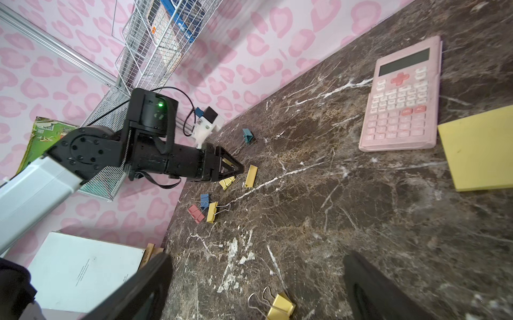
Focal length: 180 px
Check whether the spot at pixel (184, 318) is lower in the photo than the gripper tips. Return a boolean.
True.

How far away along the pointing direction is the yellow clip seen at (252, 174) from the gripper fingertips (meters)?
Only counting the approach direction, the yellow clip seen at (252, 174) is forward of the fingertip plane by 0.333 m.

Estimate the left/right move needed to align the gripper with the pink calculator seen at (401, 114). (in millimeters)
The left/right displacement of the pink calculator seen at (401, 114) relative to the tool tip is 194 mm to the right.

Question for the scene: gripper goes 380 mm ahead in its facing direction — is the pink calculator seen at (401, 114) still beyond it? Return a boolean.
False

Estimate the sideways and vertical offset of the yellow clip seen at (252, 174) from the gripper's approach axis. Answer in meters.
To line the gripper up with the yellow clip seen at (252, 174) in its own frame, it should move 0.009 m to the left and 0.145 m down.

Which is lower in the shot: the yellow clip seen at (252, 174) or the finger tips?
In the shot, the finger tips appear lower than the yellow clip seen at (252, 174).

